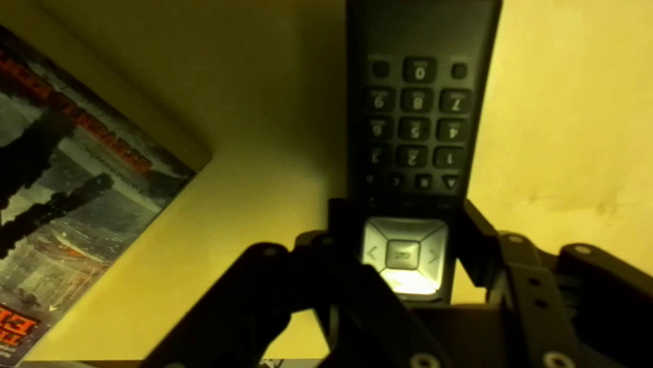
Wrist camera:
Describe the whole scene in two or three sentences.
A dark gripper reaches in from the bottom of the view, its jaws on either side of a black remote with a number pad and a silver navigation pad. The surface behind it is pale yellow and partly in shadow. On the left is part of a flat item with a dark, illustrated cover and red lettering.
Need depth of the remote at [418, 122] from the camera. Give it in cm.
roughly 12.6 cm
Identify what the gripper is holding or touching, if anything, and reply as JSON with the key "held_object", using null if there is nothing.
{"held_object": "black remote control"}
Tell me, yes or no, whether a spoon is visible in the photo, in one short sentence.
No, there is no spoon visible.
